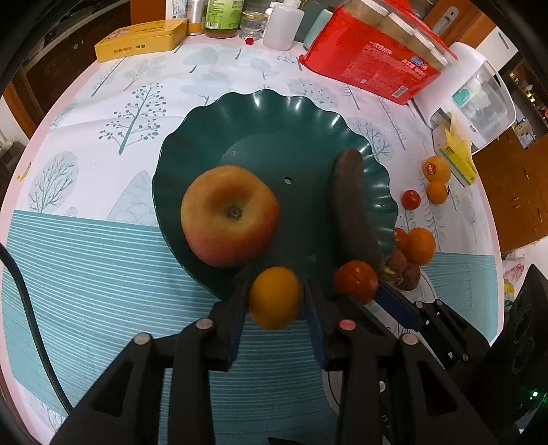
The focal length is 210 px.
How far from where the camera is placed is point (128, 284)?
0.141 meters

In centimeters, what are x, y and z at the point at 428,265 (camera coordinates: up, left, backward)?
(-4.6, -21.7, -23.3)

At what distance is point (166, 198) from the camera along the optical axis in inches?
5.88

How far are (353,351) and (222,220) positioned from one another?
0.312 feet

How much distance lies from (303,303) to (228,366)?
0.058 meters

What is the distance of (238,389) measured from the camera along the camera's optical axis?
138 mm

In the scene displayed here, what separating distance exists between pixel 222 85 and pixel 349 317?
307 mm

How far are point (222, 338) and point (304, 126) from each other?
0.769 ft

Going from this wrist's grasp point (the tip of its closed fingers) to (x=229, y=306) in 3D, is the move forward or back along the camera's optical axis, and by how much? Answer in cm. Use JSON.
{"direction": "back", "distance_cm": 3.8}

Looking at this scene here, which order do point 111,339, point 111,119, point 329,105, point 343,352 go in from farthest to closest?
point 329,105, point 111,119, point 111,339, point 343,352

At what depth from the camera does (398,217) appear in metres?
0.240

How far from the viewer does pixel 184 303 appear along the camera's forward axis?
151mm

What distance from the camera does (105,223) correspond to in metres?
0.148

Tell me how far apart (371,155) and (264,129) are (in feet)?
0.434

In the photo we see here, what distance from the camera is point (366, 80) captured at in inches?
12.14

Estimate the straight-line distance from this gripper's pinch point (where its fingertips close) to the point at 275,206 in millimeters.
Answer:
52

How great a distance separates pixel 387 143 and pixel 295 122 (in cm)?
17.4

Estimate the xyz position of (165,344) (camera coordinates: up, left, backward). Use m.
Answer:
(-0.046, 0.044, -0.069)

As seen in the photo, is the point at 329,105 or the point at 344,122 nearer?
the point at 344,122

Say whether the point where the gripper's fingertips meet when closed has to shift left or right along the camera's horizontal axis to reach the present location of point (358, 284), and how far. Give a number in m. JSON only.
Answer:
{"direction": "right", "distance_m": 0.060}

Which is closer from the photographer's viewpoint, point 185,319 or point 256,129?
point 185,319

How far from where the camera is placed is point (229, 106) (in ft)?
0.642

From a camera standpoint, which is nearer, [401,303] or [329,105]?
[401,303]

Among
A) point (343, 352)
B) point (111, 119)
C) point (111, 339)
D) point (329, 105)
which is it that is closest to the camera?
point (343, 352)

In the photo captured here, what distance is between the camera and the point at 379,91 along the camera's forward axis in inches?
13.21

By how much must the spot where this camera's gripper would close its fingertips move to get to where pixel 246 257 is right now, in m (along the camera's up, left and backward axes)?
(0.019, 0.016, -0.001)

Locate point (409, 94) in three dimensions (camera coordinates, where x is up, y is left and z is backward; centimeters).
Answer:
(31.6, -31.4, -32.8)
